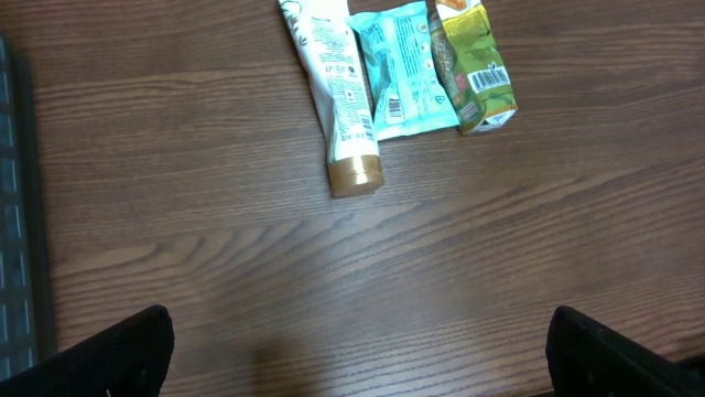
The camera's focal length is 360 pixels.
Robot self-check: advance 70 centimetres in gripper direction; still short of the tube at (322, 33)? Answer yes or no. No
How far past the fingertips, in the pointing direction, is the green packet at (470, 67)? Approx. 27.1 centimetres
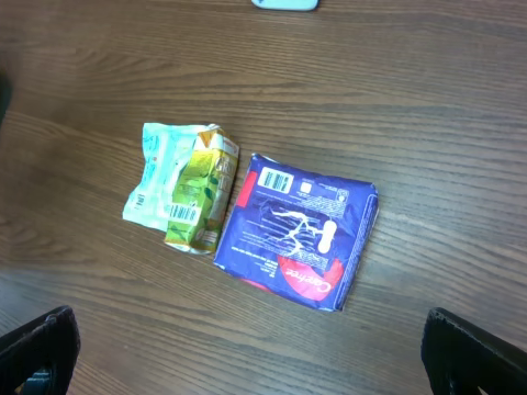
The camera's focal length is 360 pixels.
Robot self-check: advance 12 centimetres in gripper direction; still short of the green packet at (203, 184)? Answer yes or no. Yes
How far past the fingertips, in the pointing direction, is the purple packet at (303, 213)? Approx. 22.0 centimetres
